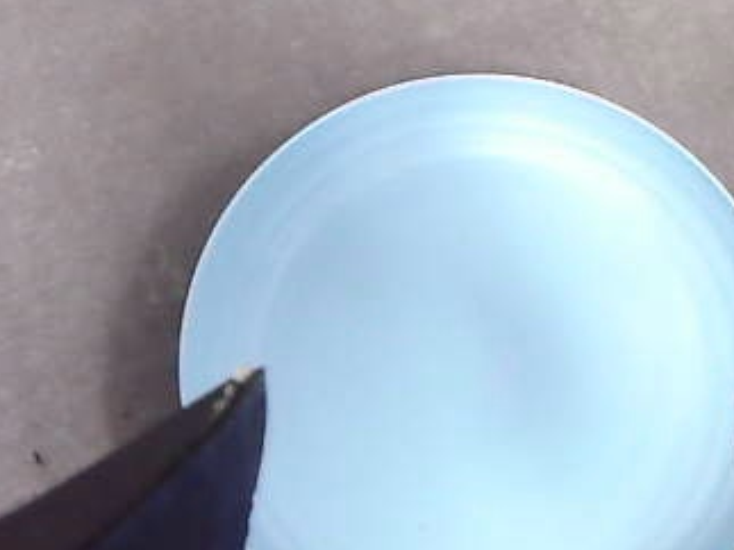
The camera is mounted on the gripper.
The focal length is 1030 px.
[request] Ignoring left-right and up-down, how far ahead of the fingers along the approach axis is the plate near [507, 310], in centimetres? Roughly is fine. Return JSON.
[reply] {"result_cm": 21}
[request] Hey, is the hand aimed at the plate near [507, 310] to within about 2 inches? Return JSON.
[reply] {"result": false}
